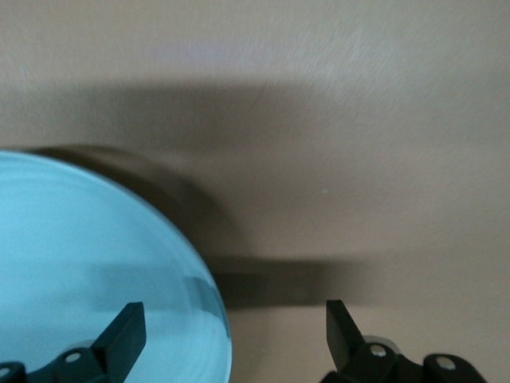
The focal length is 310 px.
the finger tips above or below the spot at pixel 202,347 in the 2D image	Above
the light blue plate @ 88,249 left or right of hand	Left
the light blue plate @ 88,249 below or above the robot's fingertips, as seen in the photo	Above
